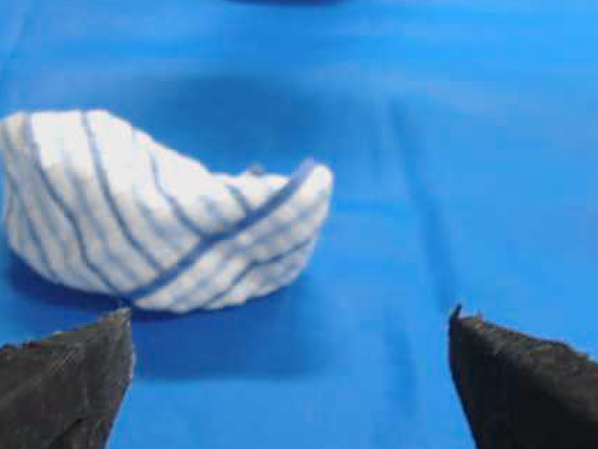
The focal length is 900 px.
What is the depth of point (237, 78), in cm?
64.5
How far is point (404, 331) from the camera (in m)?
0.443
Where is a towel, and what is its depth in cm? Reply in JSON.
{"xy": [112, 215], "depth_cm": 42.9}
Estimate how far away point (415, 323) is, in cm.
44.7
